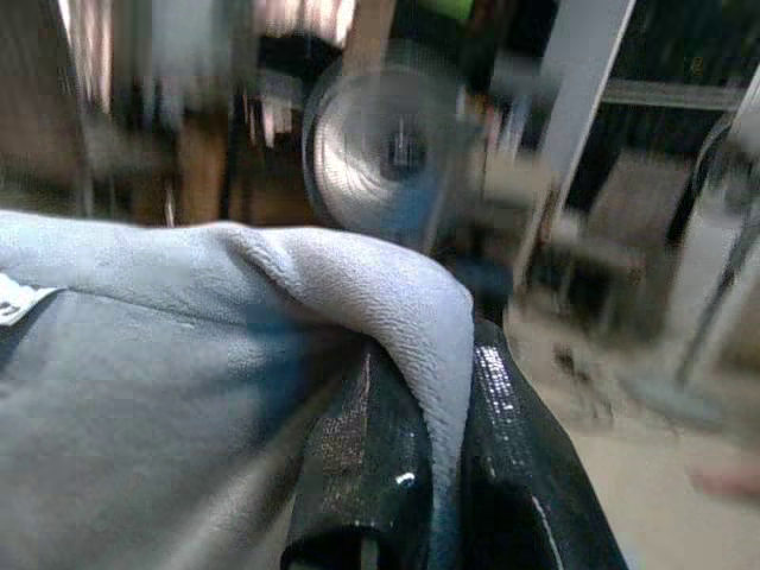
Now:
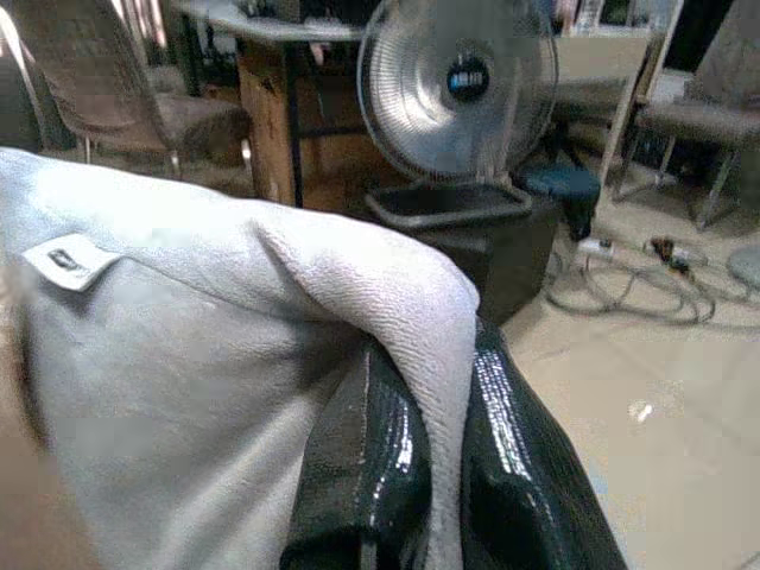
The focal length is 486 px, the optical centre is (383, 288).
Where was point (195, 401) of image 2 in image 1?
moved
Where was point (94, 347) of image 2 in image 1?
moved
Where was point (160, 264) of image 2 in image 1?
moved
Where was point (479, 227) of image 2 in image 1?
hidden
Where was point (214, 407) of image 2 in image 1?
moved
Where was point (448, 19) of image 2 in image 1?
[395, 106]
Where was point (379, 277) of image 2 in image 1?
moved
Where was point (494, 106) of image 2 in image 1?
[427, 189]
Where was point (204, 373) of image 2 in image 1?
moved
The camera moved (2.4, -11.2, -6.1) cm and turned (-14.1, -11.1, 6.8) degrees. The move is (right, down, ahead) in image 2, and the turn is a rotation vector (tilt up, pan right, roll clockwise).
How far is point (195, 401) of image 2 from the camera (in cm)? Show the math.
Match in image 1: it moved, so can't triangulate
Depth ≈ 10.8 cm
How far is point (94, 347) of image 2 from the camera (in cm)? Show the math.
Match in image 1: it moved, so can't triangulate
Depth ≈ 12.8 cm
